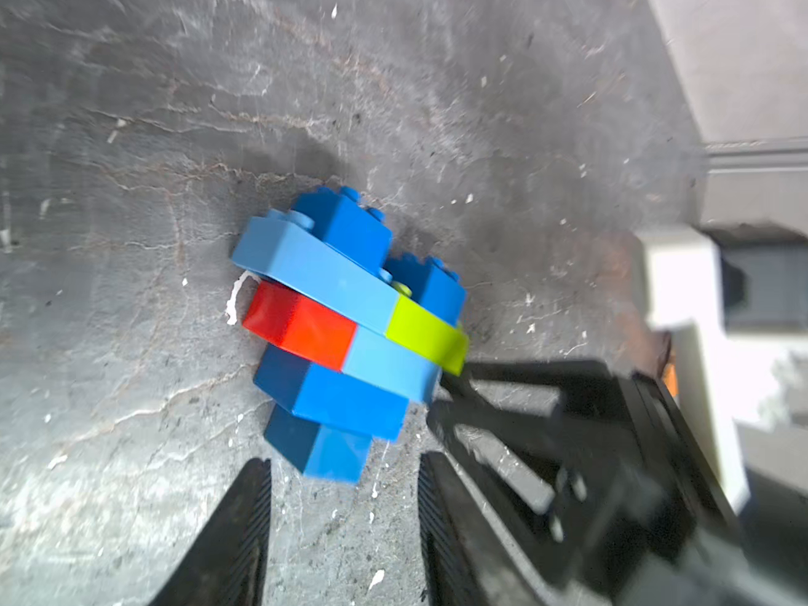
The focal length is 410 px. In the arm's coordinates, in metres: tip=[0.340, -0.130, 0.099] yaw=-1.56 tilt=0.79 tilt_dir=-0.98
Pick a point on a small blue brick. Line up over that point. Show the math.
Small blue brick: pixel (319, 395)
Where the gripper would land: (202, 377)
Error right in the image ≈ 0.033 m
Error up in the image ≈ -0.005 m
Image right, in the arm's axes = (cos(yaw), sin(yaw)) = (cos(-1.56), sin(-1.56)) = (0.011, -1.000)
Image up, in the arm's axes = (-sin(yaw), cos(yaw)) = (1.000, 0.011)
Move = error right × image right + error up × image up = 0.033 × (0.011, -1.000) + (-0.005) × (1.000, 0.011) = (-0.005, -0.033) m
Target = tip + move = (0.340, -0.130) + (-0.005, -0.033) = (0.335, -0.163) m
Distance to move = √((-0.005)² + (-0.033)²) = 0.033 m
Lined up to begin with (within 0.02 m)? 0.033 ≥ 0.02, so no
